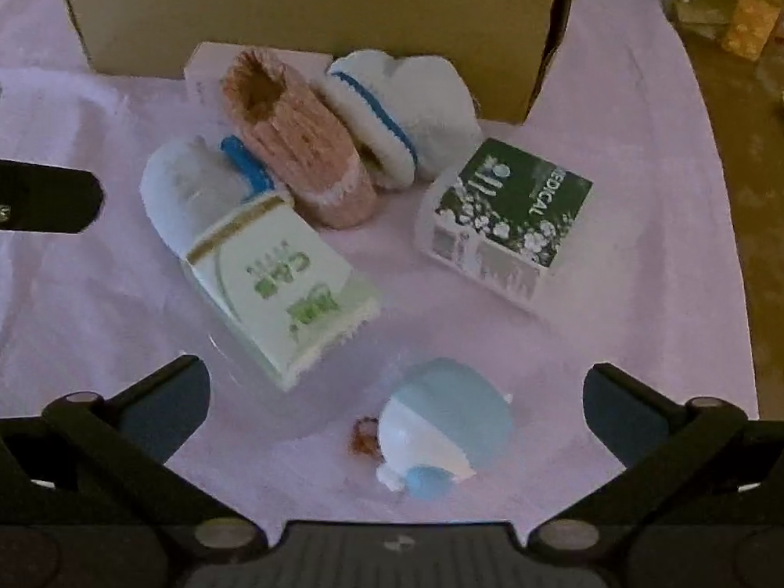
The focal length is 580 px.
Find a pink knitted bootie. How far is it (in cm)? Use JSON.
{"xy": [302, 140], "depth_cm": 22.6}
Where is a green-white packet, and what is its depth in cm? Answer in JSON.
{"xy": [278, 281], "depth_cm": 19.7}
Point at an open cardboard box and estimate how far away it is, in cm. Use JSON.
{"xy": [294, 7], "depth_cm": 27.9}
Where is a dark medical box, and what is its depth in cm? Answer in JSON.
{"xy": [505, 214], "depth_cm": 24.0}
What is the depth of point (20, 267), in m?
0.259
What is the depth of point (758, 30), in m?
0.375
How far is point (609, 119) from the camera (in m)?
0.338
